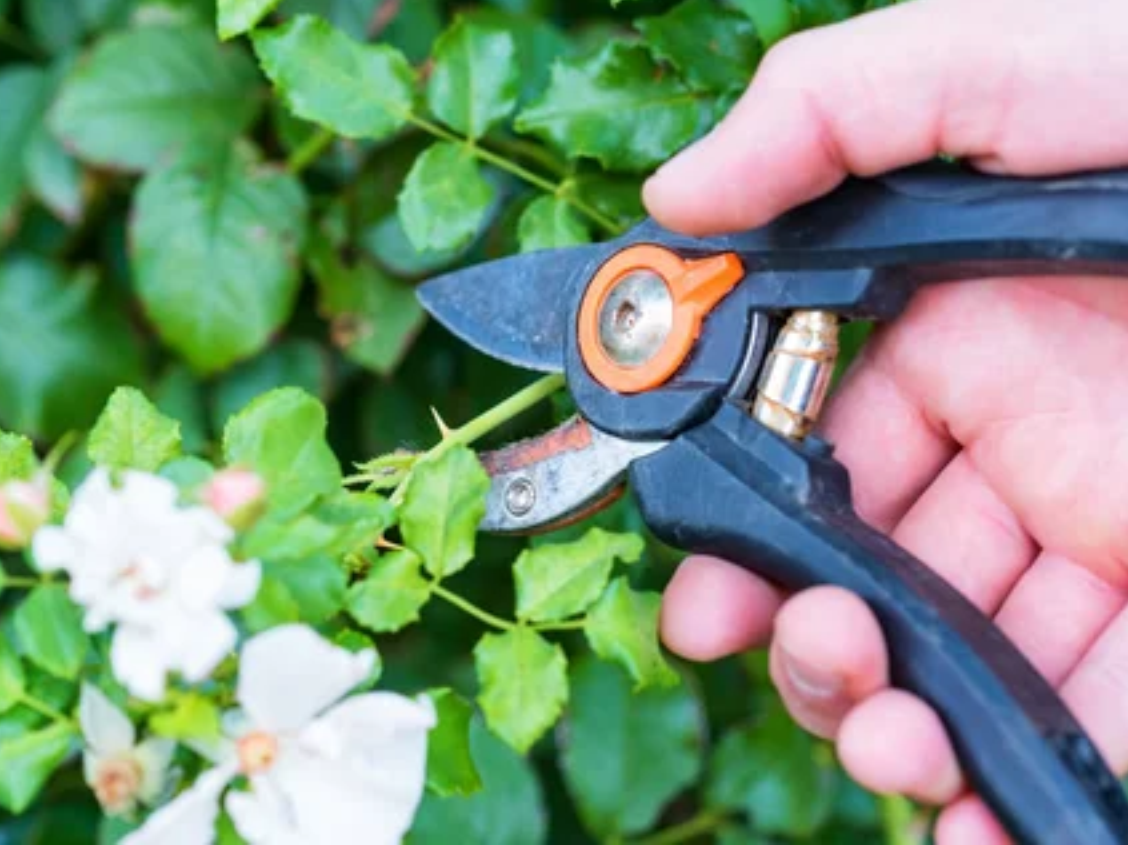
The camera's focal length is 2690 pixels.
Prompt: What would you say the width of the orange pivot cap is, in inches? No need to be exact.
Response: 1

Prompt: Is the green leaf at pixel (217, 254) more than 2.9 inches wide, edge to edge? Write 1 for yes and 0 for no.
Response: 0

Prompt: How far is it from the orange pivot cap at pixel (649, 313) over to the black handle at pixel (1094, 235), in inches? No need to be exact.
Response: 4

